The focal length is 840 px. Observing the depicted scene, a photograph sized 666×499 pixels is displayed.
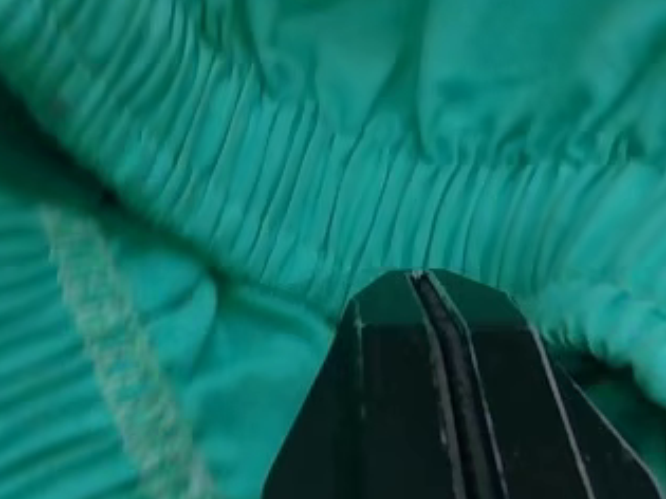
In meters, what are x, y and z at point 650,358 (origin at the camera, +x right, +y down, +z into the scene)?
(0.030, 0.010, 0.079)

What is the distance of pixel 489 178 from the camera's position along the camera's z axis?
0.339 feet

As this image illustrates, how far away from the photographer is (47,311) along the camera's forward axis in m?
0.086

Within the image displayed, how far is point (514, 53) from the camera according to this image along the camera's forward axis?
0.344ft

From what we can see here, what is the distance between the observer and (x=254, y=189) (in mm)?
98

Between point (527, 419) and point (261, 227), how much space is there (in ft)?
0.138

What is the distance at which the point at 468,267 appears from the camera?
9.9cm

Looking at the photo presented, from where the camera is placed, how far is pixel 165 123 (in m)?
0.095

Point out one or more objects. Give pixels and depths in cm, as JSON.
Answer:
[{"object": "gathered elastic waistband", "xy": [284, 210], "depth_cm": 9.8}]

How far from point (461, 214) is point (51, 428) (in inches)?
2.06

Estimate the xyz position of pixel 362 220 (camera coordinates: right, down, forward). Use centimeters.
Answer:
(0.4, -0.3, 10.1)

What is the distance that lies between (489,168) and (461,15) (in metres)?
0.020

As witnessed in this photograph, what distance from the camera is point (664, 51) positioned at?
10.1 centimetres

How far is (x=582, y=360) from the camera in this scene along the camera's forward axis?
0.088m

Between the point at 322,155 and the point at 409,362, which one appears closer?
the point at 409,362

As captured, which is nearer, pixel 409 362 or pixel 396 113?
pixel 409 362

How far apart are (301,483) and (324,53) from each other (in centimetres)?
5.8

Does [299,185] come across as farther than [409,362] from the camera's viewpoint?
Yes
